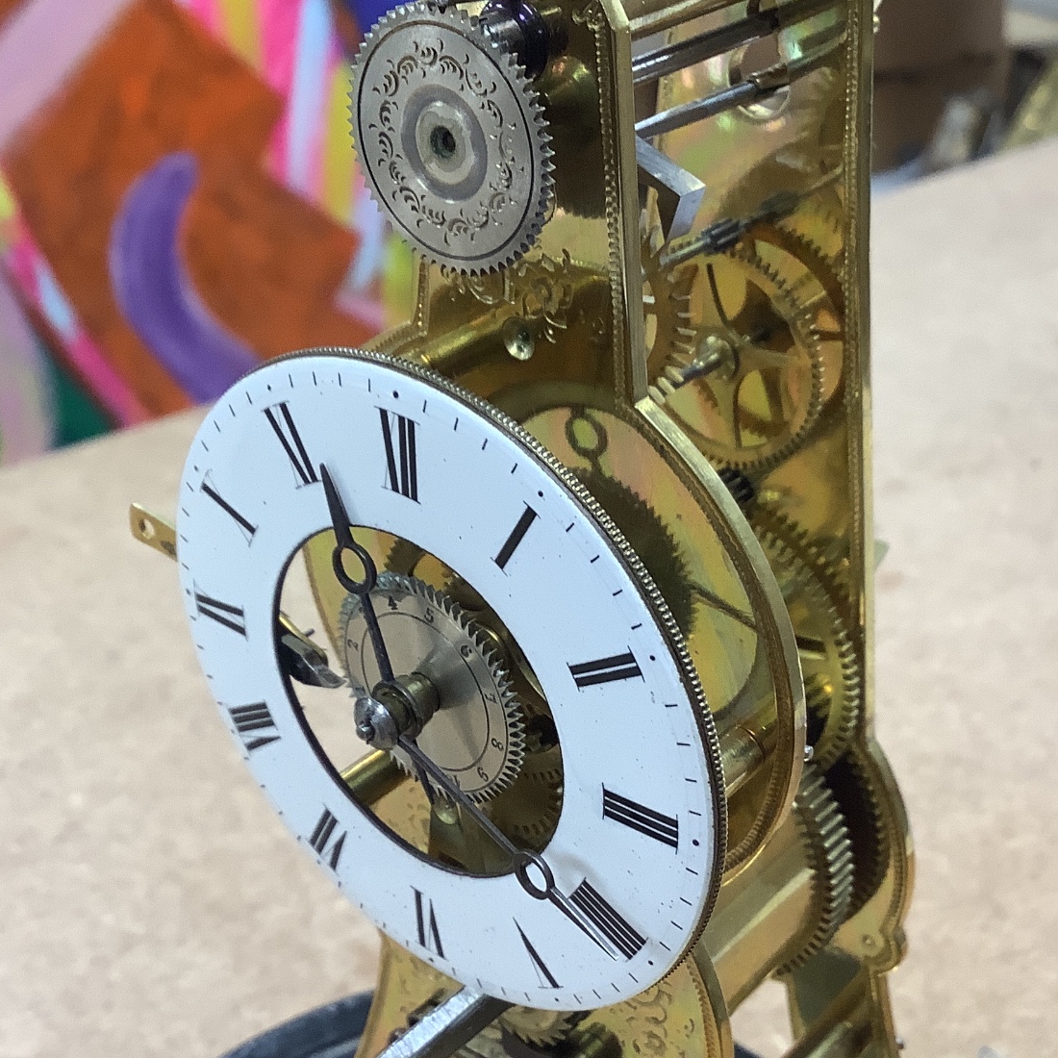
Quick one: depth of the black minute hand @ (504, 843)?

335mm

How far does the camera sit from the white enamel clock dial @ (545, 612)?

315mm

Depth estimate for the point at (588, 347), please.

320mm

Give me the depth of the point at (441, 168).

315mm

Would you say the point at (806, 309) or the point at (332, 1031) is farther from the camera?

the point at (332, 1031)

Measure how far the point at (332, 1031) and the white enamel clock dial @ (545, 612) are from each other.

167mm

